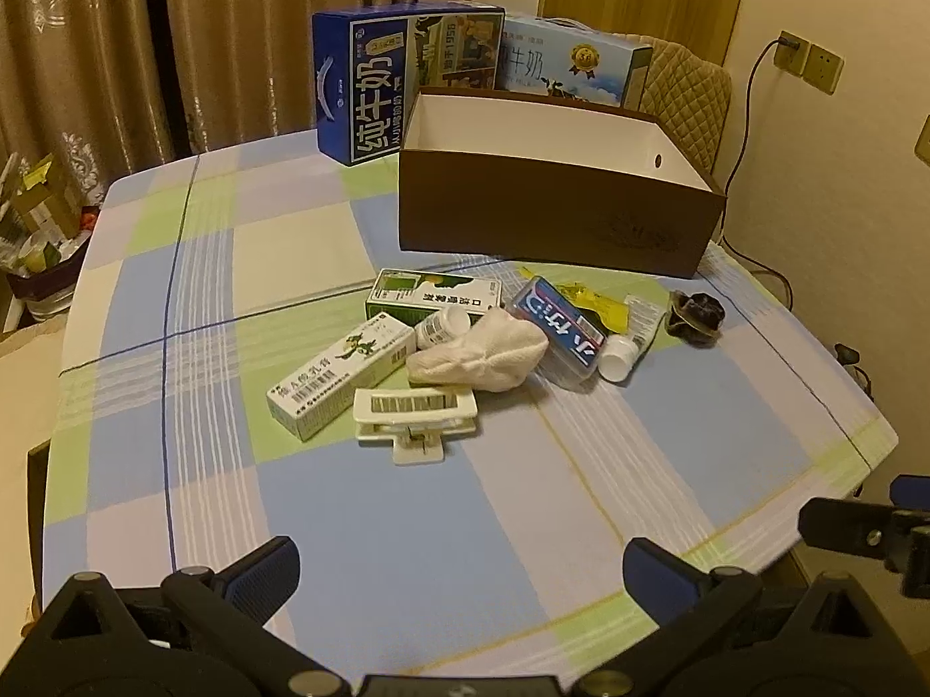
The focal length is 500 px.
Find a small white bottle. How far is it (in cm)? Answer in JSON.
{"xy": [449, 323], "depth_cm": 38.3}
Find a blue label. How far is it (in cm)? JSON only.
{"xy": [542, 305], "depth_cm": 38.3}
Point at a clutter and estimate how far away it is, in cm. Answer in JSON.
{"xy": [498, 353], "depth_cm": 34.6}
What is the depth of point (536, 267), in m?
0.51
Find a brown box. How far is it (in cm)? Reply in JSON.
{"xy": [501, 173], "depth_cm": 43.2}
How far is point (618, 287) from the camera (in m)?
0.50
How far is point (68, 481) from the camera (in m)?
0.31
